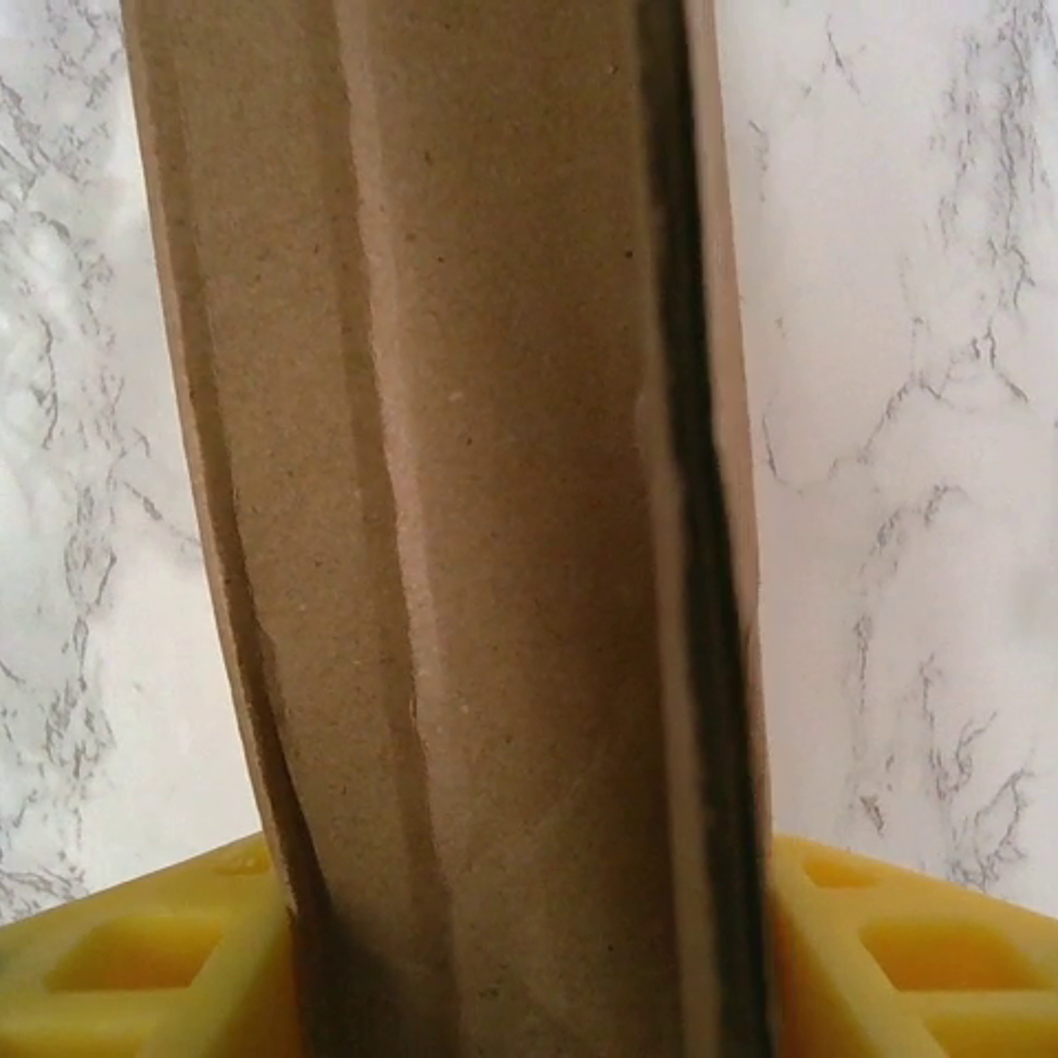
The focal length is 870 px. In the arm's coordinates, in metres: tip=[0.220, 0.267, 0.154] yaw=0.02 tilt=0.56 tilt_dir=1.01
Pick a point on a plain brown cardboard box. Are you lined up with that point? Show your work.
Plain brown cardboard box: at (400, 188)
Spot straight below the gripper: (549, 871)
Error right in the image ≈ -0.021 m
Error up in the image ≈ 0.059 m
Image right, in the arm's axes = (cos(yaw), sin(yaw)) = (cos(0.02), sin(0.02)) = (1.000, 0.020)
Image up, in the arm's axes = (-sin(yaw), cos(yaw)) = (-0.020, 1.000)
Move = error right × image right + error up × image up = -0.021 × (1.000, 0.020) + 0.059 × (-0.020, 1.000) = (-0.022, 0.059) m
Goal = tip + move = (0.220, 0.267) + (-0.022, 0.059) = (0.198, 0.326) m
Distance to move = √((-0.022)² + 0.059²) = 0.063 m
Lined up (within 0.02 m)? 0.063 ≥ 0.02, so no
